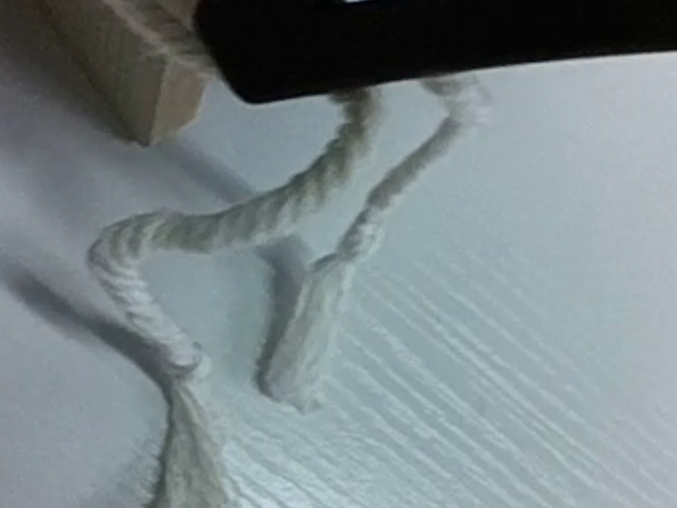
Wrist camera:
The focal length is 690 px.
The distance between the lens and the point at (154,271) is 14.3 centimeters.
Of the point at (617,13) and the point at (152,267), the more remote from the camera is the point at (152,267).
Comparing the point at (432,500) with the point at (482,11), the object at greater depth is the point at (432,500).
